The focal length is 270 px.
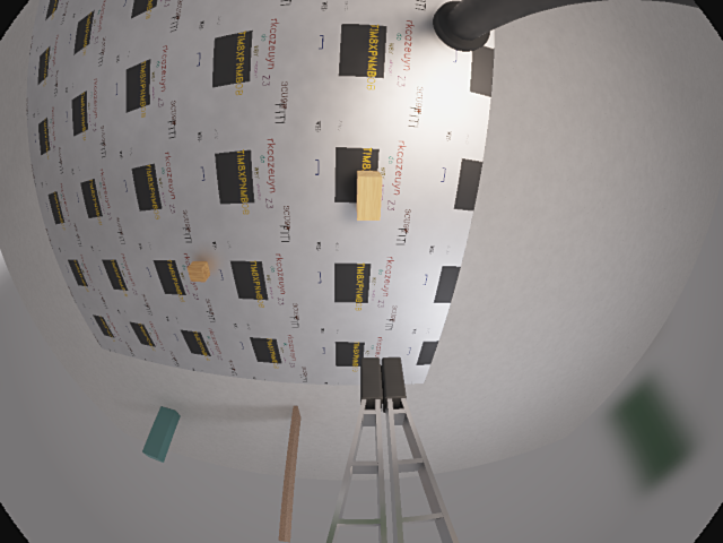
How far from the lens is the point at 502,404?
7.312 ft

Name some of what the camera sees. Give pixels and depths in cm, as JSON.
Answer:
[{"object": "block", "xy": [368, 195], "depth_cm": 36.8}]

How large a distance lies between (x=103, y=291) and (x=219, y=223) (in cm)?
49.1

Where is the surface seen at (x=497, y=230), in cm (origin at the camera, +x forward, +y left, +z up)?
(124.6, -70.4, 21.3)

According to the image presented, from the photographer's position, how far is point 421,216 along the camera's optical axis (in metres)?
0.439

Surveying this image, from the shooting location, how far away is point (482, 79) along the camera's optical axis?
0.316 m

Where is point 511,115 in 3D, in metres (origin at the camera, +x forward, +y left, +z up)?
(0.943, -0.686, 0.712)

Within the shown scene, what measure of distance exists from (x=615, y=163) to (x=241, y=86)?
6.292 feet

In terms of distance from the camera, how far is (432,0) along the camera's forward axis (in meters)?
0.246

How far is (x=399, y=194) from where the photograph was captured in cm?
41.8

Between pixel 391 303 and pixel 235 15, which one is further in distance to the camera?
pixel 391 303

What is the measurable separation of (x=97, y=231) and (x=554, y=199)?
1859 millimetres

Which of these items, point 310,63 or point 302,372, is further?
point 302,372

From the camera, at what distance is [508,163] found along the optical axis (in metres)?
1.064

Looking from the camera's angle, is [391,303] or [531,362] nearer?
[391,303]

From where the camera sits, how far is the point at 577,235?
1269mm

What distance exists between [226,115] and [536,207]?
142.3 cm

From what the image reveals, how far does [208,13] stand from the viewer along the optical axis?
23.0 centimetres
